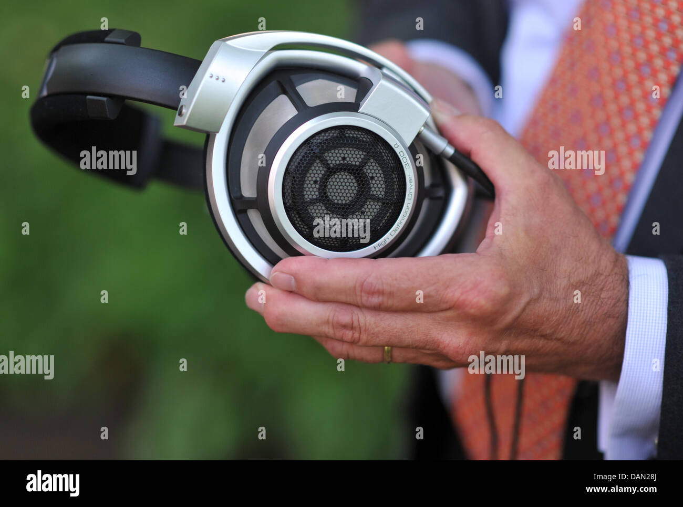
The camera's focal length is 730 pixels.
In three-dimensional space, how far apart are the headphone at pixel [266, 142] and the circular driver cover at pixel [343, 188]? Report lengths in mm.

39

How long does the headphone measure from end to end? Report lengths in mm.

200

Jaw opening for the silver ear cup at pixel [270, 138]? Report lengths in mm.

102

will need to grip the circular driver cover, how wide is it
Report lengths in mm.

54

